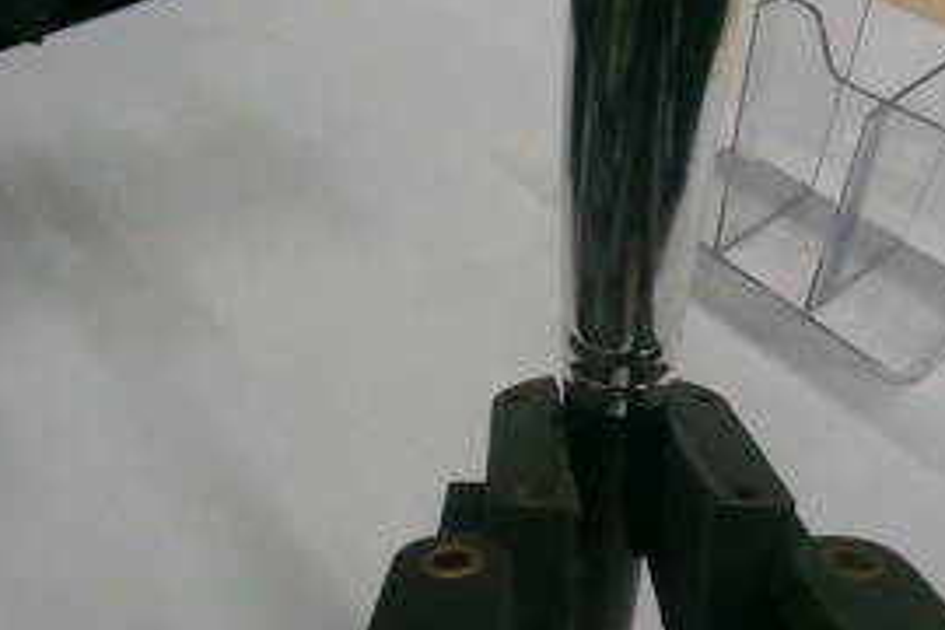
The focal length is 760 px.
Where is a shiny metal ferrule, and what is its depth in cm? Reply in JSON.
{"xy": [649, 57], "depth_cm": 6.7}
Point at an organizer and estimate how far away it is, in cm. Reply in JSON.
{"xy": [922, 208], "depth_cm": 20.3}
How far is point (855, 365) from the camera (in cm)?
25.4
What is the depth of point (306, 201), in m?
0.323
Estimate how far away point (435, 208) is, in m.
0.315
